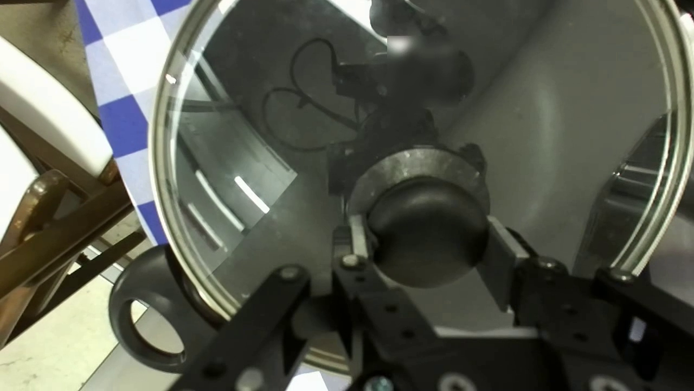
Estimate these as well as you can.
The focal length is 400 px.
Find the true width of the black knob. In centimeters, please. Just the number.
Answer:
4.3
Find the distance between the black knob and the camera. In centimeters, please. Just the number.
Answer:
15.0
